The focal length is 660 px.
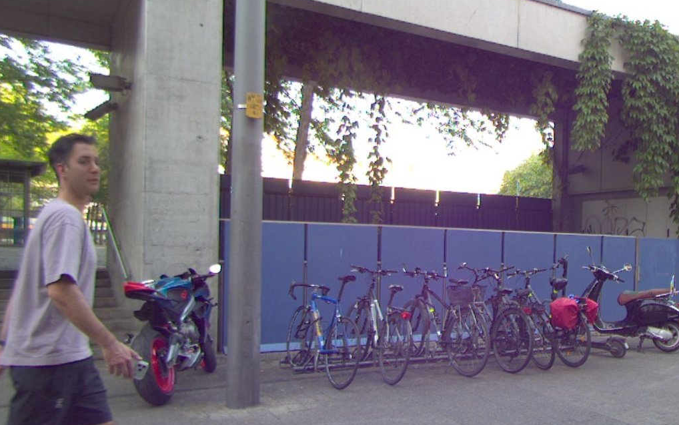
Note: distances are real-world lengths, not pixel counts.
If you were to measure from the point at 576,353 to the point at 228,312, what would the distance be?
421cm

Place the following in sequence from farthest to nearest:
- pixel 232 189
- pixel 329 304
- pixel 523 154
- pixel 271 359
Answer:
1. pixel 523 154
2. pixel 271 359
3. pixel 329 304
4. pixel 232 189

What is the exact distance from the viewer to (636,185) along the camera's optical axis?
422 inches

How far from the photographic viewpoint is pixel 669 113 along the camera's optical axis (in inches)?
411

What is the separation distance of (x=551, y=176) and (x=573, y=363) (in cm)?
809

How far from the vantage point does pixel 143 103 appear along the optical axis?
748 cm

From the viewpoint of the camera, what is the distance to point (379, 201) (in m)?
12.9

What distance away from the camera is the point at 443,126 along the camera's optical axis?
21.5 metres

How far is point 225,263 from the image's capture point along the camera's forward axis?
19.3 ft

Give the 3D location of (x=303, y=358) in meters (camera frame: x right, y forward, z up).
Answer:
(-0.40, 7.66, -1.62)

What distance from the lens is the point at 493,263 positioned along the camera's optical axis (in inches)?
367

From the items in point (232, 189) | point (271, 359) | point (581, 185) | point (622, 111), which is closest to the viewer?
point (232, 189)

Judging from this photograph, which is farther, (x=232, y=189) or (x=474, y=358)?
(x=474, y=358)

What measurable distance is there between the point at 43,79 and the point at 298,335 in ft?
66.6

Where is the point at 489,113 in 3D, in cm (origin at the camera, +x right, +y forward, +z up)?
(334, 1429, 210)

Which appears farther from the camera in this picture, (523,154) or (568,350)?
(523,154)

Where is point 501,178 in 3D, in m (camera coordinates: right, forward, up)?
(11.66, 46.04, 2.37)

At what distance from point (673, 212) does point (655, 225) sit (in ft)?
2.85

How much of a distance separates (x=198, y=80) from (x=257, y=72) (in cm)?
197

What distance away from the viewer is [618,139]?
41.7ft

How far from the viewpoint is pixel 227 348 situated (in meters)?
5.81

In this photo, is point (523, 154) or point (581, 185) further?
point (523, 154)

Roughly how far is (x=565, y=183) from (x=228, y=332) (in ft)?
34.9
